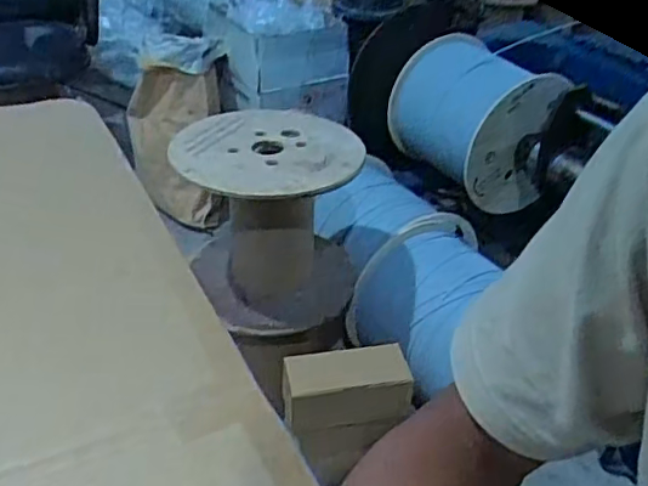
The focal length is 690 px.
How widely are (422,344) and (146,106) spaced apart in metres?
1.107

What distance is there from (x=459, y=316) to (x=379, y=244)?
219mm

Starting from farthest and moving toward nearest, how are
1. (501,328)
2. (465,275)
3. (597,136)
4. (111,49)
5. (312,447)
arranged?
(111,49) → (597,136) → (465,275) → (312,447) → (501,328)

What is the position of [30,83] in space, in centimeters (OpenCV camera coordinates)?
(-90.3, -49.2, 212.1)

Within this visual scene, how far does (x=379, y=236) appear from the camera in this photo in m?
1.428

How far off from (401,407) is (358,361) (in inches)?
4.25

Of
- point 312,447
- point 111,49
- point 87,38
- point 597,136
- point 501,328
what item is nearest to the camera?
point 501,328

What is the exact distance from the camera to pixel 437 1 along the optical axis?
192.1cm

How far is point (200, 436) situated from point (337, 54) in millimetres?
1685

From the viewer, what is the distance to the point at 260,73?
195.1cm

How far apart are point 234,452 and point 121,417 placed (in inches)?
3.43

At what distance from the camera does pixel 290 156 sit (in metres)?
1.195

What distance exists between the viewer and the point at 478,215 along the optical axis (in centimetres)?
162.8

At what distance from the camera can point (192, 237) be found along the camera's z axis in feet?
6.443

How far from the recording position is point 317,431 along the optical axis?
3.796ft

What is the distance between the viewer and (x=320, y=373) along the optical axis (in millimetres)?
1168

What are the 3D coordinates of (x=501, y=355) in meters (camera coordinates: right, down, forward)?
(0.098, 0.062, 0.378)

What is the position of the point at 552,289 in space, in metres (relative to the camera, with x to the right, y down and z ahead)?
(0.121, 0.025, 0.365)

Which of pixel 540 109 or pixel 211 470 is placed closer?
pixel 211 470

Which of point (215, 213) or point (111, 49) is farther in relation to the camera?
point (111, 49)

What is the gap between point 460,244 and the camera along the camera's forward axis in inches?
58.83

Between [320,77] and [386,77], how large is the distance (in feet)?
0.624

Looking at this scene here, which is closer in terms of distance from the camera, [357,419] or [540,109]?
[357,419]
